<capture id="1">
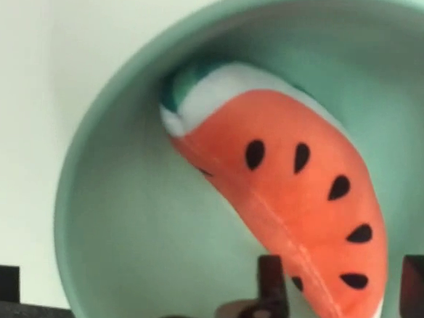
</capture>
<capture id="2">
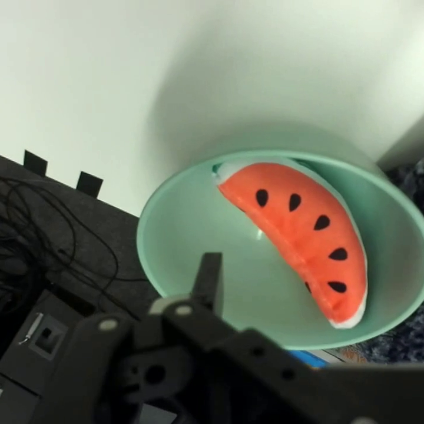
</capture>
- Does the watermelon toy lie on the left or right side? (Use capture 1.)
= right
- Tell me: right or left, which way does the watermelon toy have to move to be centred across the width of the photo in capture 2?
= left
